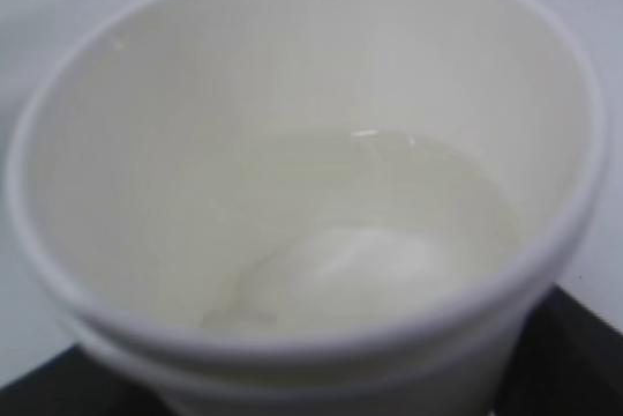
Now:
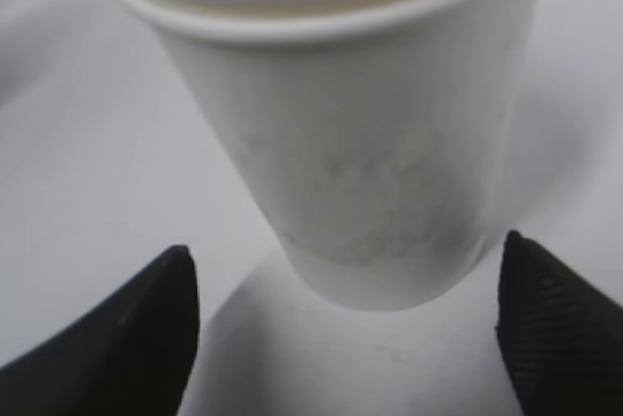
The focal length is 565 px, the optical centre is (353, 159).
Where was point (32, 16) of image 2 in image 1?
out of view
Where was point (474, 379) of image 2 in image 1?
out of view
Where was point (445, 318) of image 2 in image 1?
out of view
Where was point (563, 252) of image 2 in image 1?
out of view
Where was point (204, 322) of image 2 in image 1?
out of view
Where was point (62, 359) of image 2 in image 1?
on the gripper
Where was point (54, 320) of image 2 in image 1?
out of view
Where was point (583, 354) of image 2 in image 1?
on the gripper
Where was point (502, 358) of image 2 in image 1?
out of view
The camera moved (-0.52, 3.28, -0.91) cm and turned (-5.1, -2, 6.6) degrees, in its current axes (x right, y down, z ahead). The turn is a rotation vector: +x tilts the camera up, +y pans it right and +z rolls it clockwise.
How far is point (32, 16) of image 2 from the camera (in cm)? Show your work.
In image 1: out of view, so can't triangulate
Estimated depth ~ 27.5 cm
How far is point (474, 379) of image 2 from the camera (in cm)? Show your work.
In image 1: out of view, so can't triangulate
Estimated depth ~ 12.1 cm
